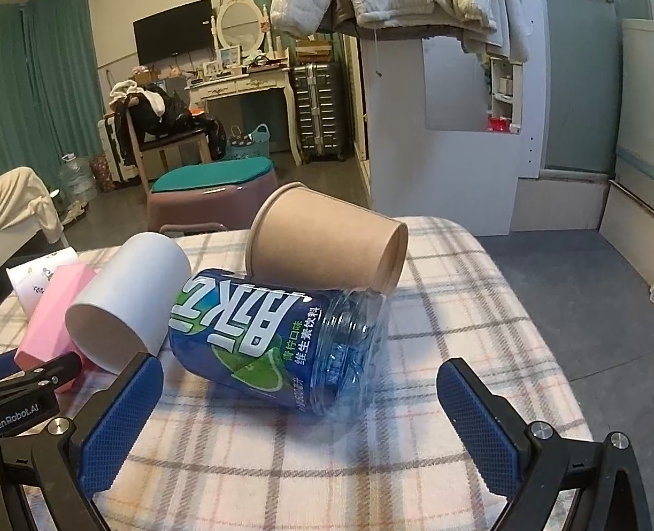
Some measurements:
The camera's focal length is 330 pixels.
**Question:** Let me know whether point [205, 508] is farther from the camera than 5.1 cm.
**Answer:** yes

